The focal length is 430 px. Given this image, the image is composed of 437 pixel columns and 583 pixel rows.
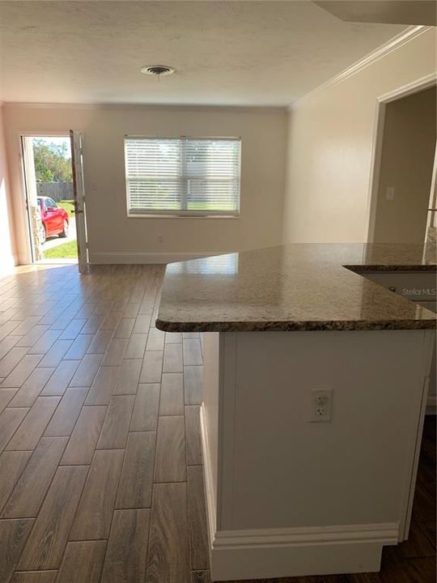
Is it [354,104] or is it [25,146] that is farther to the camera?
[25,146]

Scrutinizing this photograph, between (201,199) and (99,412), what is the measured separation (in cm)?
501

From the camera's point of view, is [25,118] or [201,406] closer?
[201,406]

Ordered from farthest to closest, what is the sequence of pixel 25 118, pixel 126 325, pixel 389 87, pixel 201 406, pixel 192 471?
pixel 25 118
pixel 126 325
pixel 389 87
pixel 201 406
pixel 192 471

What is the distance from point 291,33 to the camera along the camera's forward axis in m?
3.22

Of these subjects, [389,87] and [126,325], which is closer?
[389,87]

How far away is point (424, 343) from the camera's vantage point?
1320 millimetres

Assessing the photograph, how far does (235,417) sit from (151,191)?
6.06 metres

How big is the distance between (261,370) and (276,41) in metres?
3.08

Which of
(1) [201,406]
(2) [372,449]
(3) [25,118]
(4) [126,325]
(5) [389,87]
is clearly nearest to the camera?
(2) [372,449]

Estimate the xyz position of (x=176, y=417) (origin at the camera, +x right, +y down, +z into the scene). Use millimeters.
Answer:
(-246, 728, 2486)

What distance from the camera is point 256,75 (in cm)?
455

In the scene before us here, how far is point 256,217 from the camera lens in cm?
710

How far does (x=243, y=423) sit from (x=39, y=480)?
3.80 ft

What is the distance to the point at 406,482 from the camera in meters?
1.44

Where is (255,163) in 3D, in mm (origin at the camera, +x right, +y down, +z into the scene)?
(591, -2058, 6895)

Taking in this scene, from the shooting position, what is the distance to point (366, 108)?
3.88 m

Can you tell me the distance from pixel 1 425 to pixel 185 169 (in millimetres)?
5293

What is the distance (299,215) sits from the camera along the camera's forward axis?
20.2 ft

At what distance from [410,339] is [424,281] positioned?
100 centimetres

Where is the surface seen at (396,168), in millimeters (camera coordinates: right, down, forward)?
(1581, -1093, 3807)

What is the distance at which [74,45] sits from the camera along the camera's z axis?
3576 millimetres

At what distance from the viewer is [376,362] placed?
133cm
